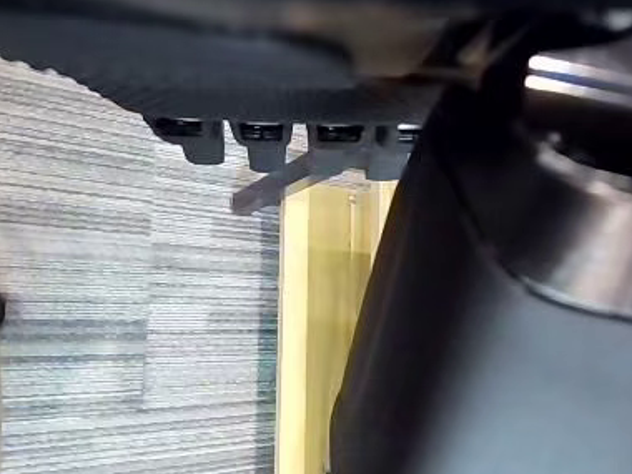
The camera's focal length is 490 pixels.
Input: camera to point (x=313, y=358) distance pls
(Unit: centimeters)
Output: 53 cm.
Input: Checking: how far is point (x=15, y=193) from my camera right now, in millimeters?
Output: 493 mm.
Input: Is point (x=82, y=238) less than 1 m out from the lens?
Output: Yes.
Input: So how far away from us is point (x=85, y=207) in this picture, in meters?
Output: 0.52 m.
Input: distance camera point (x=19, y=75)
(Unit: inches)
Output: 20 in.
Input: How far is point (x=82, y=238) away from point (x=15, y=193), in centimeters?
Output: 8 cm.
